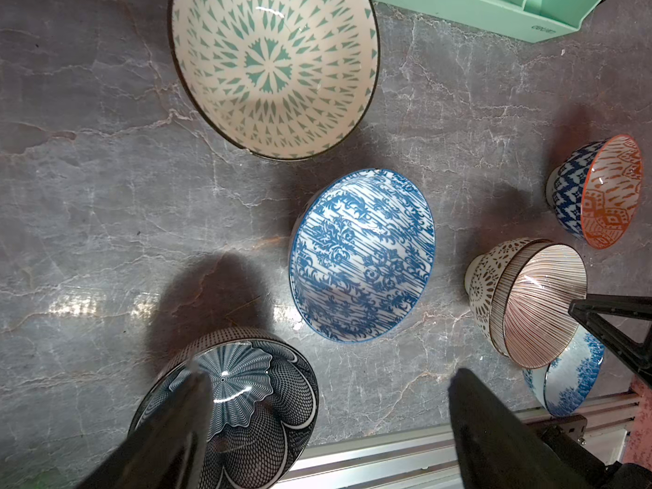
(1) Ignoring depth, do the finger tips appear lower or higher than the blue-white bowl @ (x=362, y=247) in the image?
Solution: In the image, the finger tips appear lower than the blue-white bowl @ (x=362, y=247).
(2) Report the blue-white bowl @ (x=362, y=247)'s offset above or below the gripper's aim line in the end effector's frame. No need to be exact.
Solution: For the arm to point straight at the blue-white bowl @ (x=362, y=247), its up/down shift in the gripper frame is 6 cm down.
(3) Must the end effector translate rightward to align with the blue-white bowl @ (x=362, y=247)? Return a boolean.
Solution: true
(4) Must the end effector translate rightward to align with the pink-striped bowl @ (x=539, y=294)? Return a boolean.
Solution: true
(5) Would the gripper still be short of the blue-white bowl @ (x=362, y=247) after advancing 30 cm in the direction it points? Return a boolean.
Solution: false
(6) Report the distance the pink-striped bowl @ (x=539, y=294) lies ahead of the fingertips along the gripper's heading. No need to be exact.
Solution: 19 cm from the fingertips.
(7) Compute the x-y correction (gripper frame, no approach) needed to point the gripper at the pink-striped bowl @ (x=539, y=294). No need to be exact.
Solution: Go 22 cm to the right and 14 cm down.
